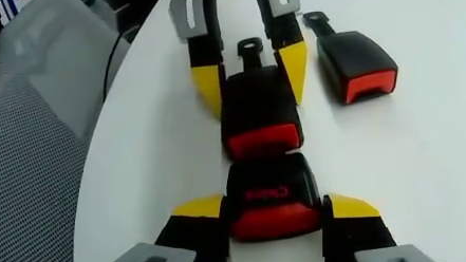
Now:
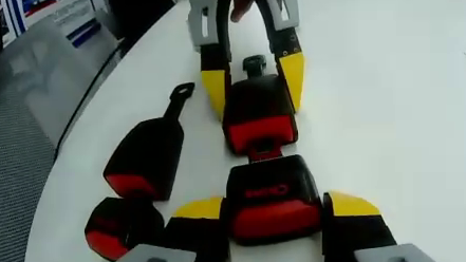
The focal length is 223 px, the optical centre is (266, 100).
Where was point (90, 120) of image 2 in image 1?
[126, 92]
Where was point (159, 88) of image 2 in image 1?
hidden
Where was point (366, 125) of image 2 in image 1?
[429, 78]
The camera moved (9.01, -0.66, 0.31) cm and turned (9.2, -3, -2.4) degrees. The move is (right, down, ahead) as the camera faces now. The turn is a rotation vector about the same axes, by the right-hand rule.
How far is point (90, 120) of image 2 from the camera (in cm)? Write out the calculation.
In image 1: (126, 92)
Lens distortion: too large to triangulate
Estimated depth ≈ 24.6 cm
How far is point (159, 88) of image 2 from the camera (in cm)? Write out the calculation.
In image 1: hidden, so can't triangulate
Estimated depth ≈ 27.8 cm
